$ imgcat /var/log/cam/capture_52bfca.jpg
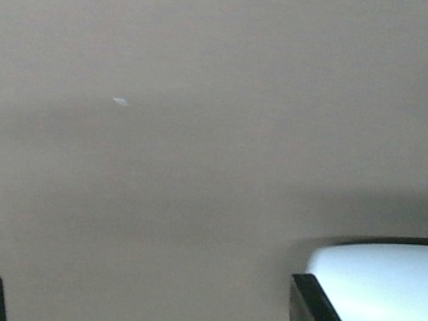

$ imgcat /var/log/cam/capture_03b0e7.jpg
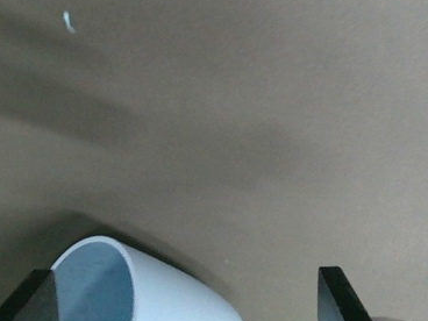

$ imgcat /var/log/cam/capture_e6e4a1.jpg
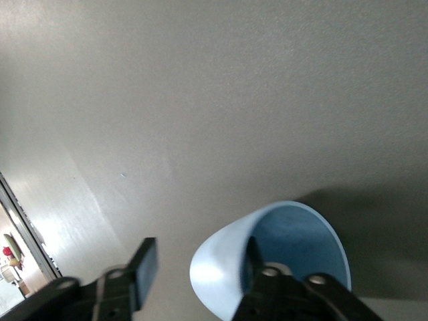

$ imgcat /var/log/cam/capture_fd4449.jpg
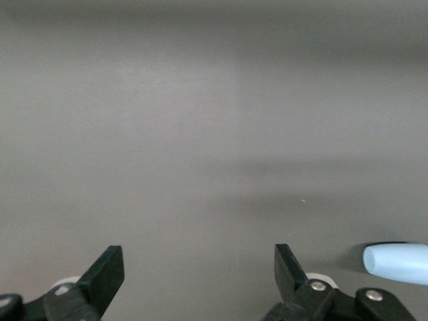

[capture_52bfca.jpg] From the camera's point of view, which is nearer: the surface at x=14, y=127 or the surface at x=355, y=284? the surface at x=355, y=284
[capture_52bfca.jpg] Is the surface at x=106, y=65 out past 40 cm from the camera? no
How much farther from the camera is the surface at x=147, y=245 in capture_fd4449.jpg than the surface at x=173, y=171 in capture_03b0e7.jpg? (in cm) 33 cm
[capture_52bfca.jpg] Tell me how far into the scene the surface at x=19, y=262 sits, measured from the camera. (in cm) 43 cm
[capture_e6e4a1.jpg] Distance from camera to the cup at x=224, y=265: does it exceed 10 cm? yes
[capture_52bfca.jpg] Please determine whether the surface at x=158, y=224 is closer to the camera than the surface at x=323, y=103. no
